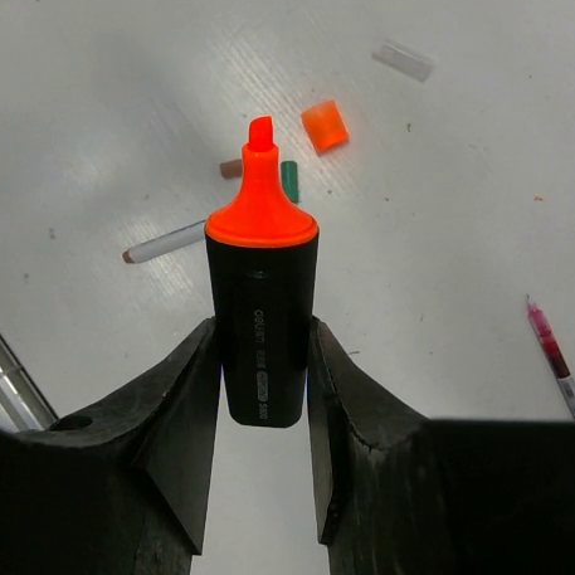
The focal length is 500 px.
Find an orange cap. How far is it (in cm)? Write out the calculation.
Pixel: (323, 122)
Opposite edges: (315, 105), (334, 146)
Span in pixels = √((334 − 315)² + (146 − 105)²) = 45 px
Physical span ≈ 3.4 cm
Depth = focal length × physical span ÷ span in pixels = 500 × 3.4 ÷ 45 = 37.8 cm
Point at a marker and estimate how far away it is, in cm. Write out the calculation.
Pixel: (262, 240)
Opposite edges: (210, 272), (315, 272)
Span in pixels = 315 − 210 = 105 px
Physical span ≈ 2.6 cm
Depth = focal length × physical span ÷ span in pixels = 500 × 2.6 ÷ 105 = 12.4 cm
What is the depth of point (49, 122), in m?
0.398
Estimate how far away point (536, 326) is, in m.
0.363
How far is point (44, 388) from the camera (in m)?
0.400
